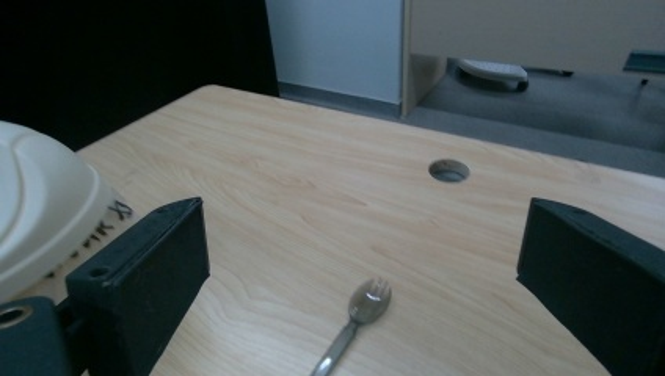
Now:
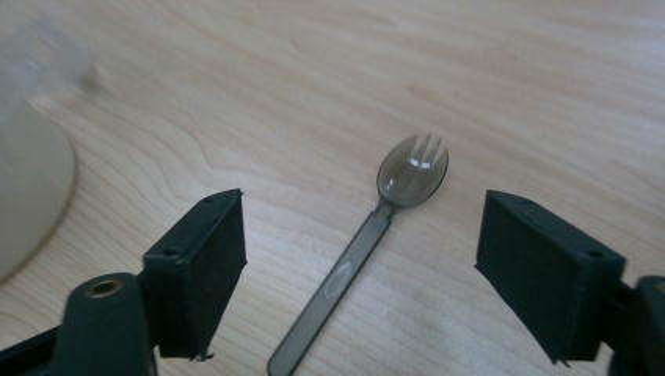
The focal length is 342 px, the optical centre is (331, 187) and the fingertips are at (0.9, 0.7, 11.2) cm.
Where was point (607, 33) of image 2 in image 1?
[495, 211]
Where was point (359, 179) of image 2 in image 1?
[339, 306]
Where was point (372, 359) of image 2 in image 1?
out of view
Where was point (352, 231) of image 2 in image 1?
[332, 338]
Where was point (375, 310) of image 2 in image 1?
out of view
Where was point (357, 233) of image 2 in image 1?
[335, 340]
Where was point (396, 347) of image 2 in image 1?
out of view
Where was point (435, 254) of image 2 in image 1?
[383, 354]
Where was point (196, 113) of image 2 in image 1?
[242, 263]
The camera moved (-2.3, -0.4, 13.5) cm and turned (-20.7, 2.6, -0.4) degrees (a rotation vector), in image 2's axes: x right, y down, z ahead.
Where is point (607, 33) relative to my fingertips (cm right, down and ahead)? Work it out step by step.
Match in image 1: (495, 211)
Lens distortion: small
Without the rotation = (495, 211) rotated by (20.7, -2.6, 0.4) degrees = (483, 86)
Disparity in x = 483 − 607 = -124 px
Pixels from centre = 483 − 331 = 152 px
Depth = (focal length × move right − pixels from centre × move ahead) / disparity = (342 × (-2.3) − 152 × 13.5) / (-124) = (-786.6 − 2052) / (-124) = -2838.6 / (-124) = 22.9 cm
Right of the camera ≈ 18.7 cm
Down from the camera ≈ -10.4 cm
From the fingertips = (right, down, depth) − fingertips = (18.7, -10.4, 22.9) − (0.9, 0.7, 11.2) = (17.8, -11.1, 11.7) cm
If I closed now, would that point be between the fingertips? no
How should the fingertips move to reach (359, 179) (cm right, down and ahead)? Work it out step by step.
Match in image 1: (339, 306)
Lens distortion: small
Without the rotation = (339, 306) rotated by (20.7, -2.6, 0.4) degrees = (323, 178)
Disparity in x = 323 − 359 = -36 px
Pixels from centre = 323 − 331 = -8 px
Depth = (focal length × move right − pixels from centre × move ahead) / disparity = (342 × (-2.3) − (-8) × 13.5) / (-36) = (-786.6 − (-108)) / (-36) = -678.6 / (-36) = 18.9 cm
Right of the camera = (x − centre x) × depth / focal length = (359 − 331) × 18.9 / 342 = 1.5 cm
Down from the camera = (y − centre y) × depth / focal length = (179 − 187) × 18.9 / 342 = -0.4 cm
From the fingertips = (right, down, depth) − fingertips = (1.5, -0.4, 18.9) − (0.9, 0.7, 11.2) = (0.6, -1.1, 7.7) cm
If I closed now, would that point be between the fingertips? no
